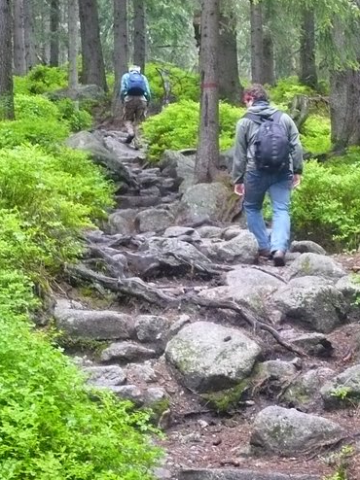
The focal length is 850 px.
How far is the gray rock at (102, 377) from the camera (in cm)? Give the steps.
Endpoints: (86, 377), (126, 375)
Physical span: about 30.6 cm
Span in pixels = sqrt((126 - 86)^2 + (377 - 375)^2) = 40 px
Distance = focal length * physical span / span in pixels = 850 * 30.6 / 40 = 650.2 cm
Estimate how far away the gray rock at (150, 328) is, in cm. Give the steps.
Endpoints: (133, 324), (170, 324)
Physical span: about 31.0 cm
Span in pixels = 170 - 133 = 37 px
Distance = focal length * physical span / span in pixels = 850 * 31.0 / 37 = 712.2 cm
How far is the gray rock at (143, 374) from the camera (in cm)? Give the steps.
Endpoints: (126, 375), (156, 373)
Physical span: about 23.1 cm
Span in pixels = sqrt((156 - 126)^2 + (375 - 373)^2) = 30 px
Distance = focal length * physical span / span in pixels = 850 * 23.1 / 30 = 654.5 cm
